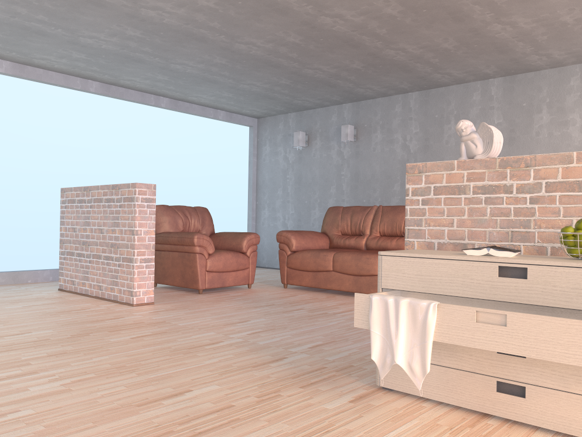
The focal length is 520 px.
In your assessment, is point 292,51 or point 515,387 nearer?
point 515,387

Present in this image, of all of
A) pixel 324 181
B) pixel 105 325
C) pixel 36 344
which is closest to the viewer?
pixel 36 344

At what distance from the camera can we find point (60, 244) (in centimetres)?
534

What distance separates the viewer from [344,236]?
6159 mm

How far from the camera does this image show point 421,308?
193 centimetres

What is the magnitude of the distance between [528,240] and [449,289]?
0.52 meters

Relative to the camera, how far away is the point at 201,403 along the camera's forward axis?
2088mm

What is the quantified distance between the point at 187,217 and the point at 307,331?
9.23 feet

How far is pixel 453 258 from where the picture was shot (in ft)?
6.84

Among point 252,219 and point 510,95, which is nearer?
point 510,95

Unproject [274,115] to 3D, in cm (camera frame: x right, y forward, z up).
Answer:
(-27, 840, 166)

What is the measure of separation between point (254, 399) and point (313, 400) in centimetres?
24

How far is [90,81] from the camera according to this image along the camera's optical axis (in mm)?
6455

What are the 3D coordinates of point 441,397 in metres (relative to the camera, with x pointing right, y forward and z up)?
(0.61, 2.11, -0.72)

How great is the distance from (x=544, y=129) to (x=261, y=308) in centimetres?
372

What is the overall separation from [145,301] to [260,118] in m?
4.80

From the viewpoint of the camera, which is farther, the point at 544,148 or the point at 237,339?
the point at 544,148

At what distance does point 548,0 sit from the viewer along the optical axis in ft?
13.1

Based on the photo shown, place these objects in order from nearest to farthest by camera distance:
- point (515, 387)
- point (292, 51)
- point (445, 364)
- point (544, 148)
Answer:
point (515, 387)
point (445, 364)
point (292, 51)
point (544, 148)

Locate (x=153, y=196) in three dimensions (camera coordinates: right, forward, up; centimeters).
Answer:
(-121, 457, 19)

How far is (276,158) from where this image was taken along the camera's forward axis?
835 cm

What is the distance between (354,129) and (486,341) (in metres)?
5.82

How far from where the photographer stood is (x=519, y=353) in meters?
1.71
